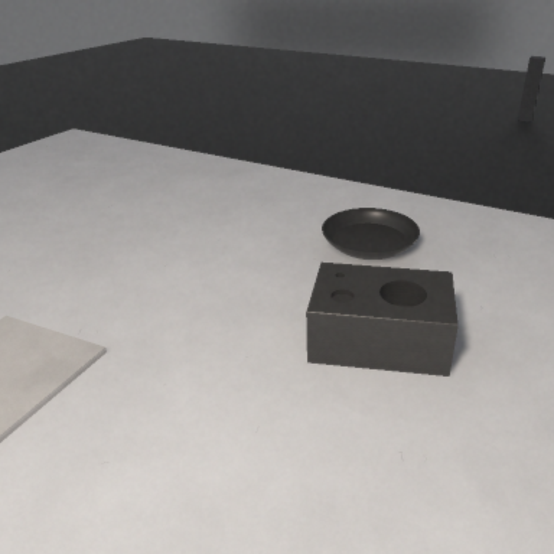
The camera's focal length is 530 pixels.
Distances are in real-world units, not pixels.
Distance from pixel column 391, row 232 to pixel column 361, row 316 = 197 mm
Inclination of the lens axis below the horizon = 32 deg
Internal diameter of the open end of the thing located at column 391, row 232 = 88 mm
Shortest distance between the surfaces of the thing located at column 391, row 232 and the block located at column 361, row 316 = 67 mm
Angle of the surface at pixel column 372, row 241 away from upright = 90 deg
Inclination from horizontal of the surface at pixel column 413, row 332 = 90 deg
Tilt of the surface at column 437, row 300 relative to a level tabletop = 0 deg
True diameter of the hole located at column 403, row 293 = 32 mm
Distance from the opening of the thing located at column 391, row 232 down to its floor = 12 mm
